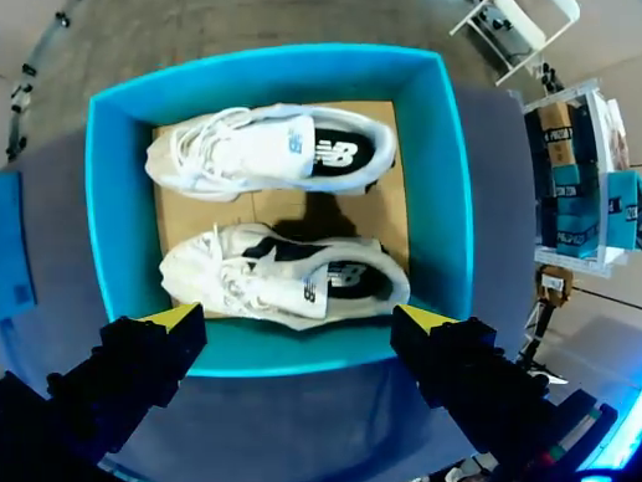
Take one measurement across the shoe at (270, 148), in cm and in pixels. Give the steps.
Actual span ≈ 7.6 cm
Opposite edges: (268, 107), (272, 188)
Span in pixels = √((272 − 268)² + (188 − 107)²) = 81 px
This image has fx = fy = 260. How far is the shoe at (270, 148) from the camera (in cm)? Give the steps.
Depth = focal length × actual span / span in pixels = 260 × 7.6 / 81 = 24.4 cm
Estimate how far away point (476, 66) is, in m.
1.140
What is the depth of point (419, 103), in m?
0.266
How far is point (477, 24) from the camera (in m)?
1.119
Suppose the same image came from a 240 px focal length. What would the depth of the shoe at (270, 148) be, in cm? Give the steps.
Depth = focal length × actual span / span in pixels = 240 × 7.6 / 81 = 22.5 cm
